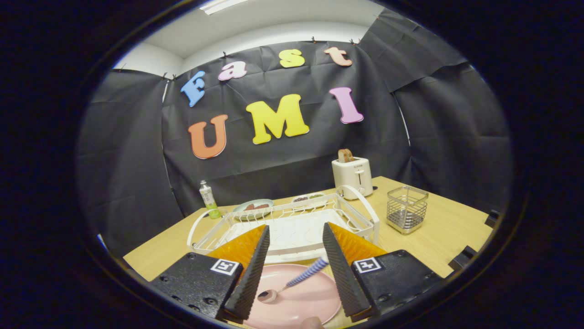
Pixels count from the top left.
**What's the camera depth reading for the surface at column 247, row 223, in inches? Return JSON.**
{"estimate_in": 18.1}

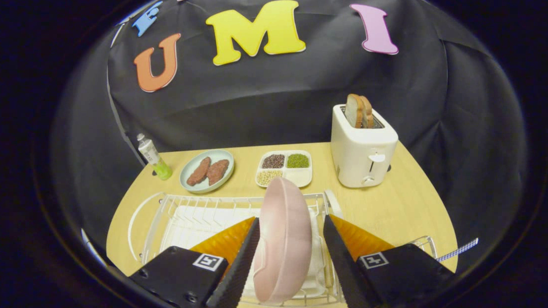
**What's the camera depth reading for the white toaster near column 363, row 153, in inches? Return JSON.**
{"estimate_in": 11.9}

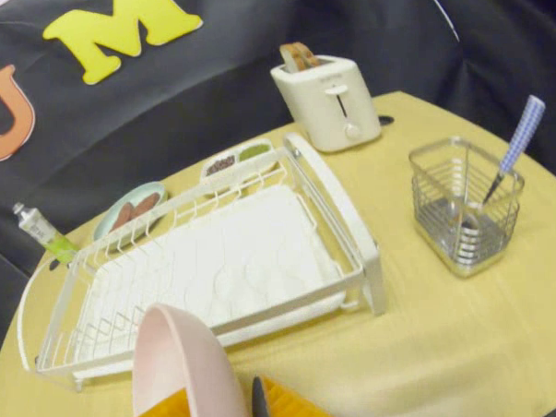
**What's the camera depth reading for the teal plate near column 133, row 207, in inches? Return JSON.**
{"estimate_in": 25.0}

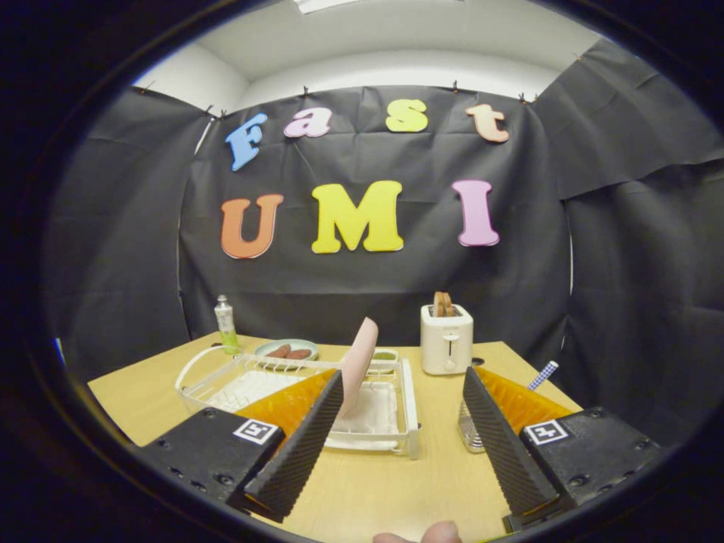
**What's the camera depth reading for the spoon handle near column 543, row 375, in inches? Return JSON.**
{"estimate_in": 9.0}

